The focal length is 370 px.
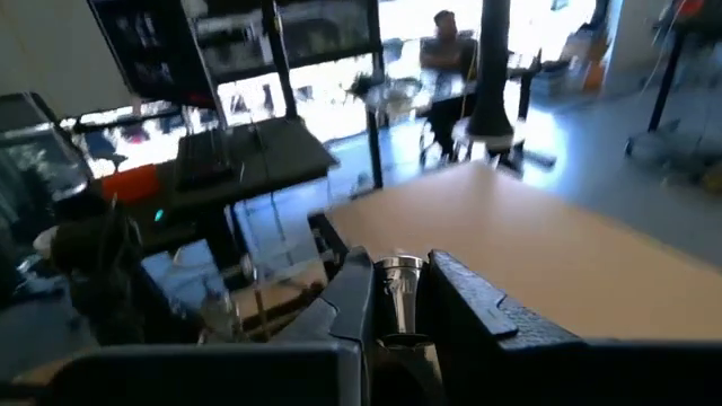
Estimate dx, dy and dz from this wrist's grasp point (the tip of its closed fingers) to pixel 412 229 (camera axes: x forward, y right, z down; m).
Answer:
(0.996, 0.125, 0.060)

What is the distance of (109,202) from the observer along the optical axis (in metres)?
1.070

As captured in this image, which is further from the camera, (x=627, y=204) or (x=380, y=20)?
(x=380, y=20)

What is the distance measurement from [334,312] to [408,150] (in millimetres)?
3206

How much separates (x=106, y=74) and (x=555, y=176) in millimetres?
2995

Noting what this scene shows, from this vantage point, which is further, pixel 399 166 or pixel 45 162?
pixel 399 166

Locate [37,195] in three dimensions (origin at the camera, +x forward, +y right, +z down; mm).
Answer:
(1960, -1781, -42)

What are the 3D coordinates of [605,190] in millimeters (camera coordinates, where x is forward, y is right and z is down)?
(2443, 1598, -90)

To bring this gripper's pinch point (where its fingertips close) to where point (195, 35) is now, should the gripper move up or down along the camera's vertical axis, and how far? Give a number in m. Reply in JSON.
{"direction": "up", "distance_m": 0.409}

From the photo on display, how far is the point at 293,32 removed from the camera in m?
2.836

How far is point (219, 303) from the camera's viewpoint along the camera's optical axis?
846 millimetres

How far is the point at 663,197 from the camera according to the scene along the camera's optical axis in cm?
228.5

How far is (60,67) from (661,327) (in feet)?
9.184

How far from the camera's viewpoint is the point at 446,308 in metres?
0.080

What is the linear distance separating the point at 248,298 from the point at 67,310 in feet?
6.065

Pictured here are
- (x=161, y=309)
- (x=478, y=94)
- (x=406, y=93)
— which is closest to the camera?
(x=161, y=309)

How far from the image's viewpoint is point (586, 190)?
2473 millimetres

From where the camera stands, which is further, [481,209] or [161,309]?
[481,209]

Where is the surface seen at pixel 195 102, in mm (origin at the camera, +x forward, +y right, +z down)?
(969, -456, -269)

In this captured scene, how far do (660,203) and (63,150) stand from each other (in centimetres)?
343.5

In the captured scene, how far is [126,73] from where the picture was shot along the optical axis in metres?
1.077

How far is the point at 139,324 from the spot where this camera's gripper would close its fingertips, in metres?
0.456

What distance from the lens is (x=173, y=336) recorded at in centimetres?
62.7

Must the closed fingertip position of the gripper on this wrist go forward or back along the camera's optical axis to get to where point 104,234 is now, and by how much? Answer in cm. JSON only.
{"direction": "forward", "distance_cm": 33.8}

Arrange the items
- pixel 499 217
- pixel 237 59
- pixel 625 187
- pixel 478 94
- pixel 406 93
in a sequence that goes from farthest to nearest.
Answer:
1. pixel 625 187
2. pixel 406 93
3. pixel 478 94
4. pixel 237 59
5. pixel 499 217

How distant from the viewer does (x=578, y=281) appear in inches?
32.55

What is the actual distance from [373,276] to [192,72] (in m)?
0.992
